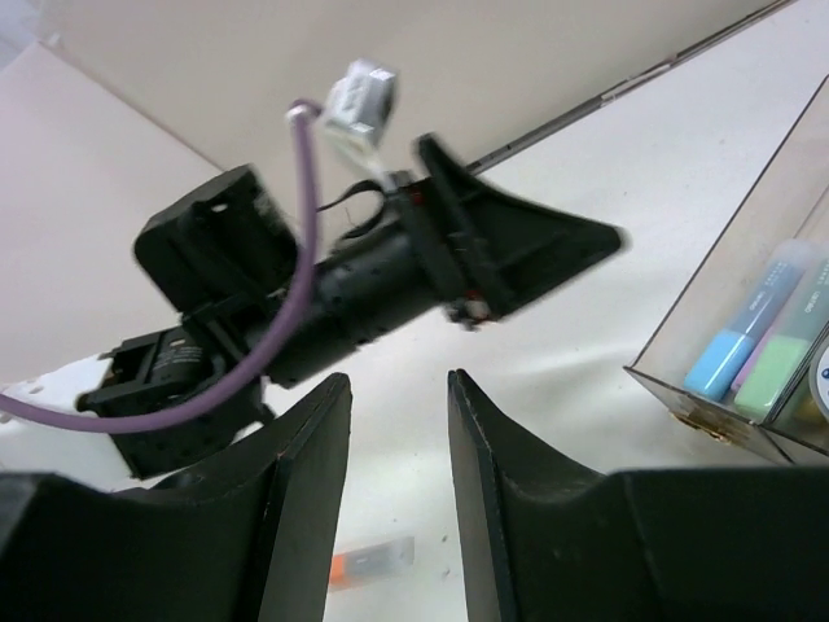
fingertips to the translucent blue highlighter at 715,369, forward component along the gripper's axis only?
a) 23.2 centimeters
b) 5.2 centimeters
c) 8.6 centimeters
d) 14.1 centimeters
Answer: c
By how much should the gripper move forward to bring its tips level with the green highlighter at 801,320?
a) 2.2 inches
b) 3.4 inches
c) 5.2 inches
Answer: b
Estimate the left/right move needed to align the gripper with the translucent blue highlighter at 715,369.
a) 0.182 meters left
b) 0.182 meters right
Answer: b
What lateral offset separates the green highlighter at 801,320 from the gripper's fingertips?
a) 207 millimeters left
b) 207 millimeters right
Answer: b
